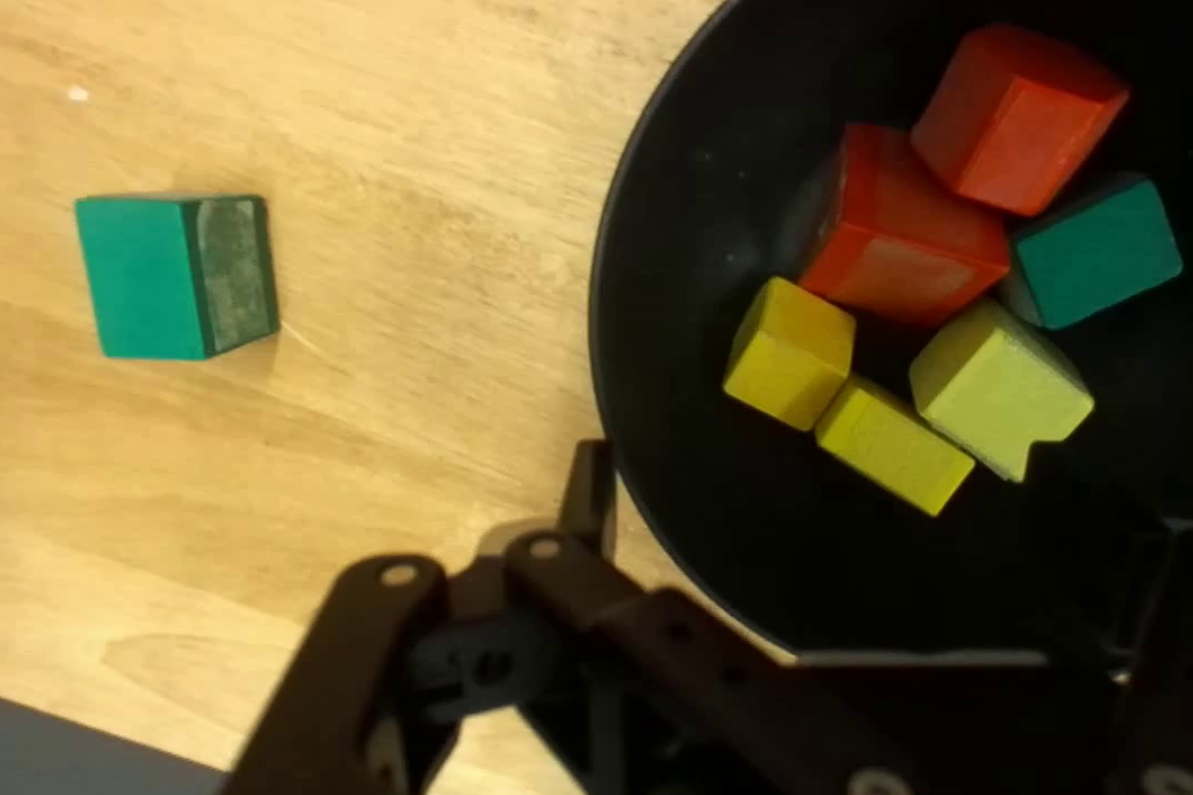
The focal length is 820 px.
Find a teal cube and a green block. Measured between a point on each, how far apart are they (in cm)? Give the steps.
Teal cube: pixel (1098, 253), depth ≈ 18.2 cm
Green block: pixel (172, 247), depth ≈ 19.8 cm
Difference in the image plane ≈ 21.4 cm
Depth difference = 19.8 - 18.2 = 1.6 cm
Total distance = √(difference in the image plane² + depth difference²) = √(21.4² + 1.6²) = 21.5 cm
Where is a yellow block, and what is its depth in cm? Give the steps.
Position in the image: (874, 434)
Edge pixels: (832, 405), (957, 487)
Span in the image = √((957 - 832)² + (487 - 405)²) = 149 px
Physical span ≈ 3.6 cm
Distance = focal length × physical span / span in the image = 820 × 3.6 / 149 = 19.8 cm
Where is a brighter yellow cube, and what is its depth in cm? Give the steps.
Position in the image: (790, 361)
Edge pixels: (763, 411), (819, 298)
Span in the image = √((819 - 763)² + (411 - 298)²) = 126 px
Physical span ≈ 3.2 cm
Distance = focal length × physical span / span in the image = 820 × 3.2 / 126 = 20.8 cm
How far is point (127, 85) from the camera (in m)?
0.223
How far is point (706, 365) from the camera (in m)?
0.209
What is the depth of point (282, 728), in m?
0.082
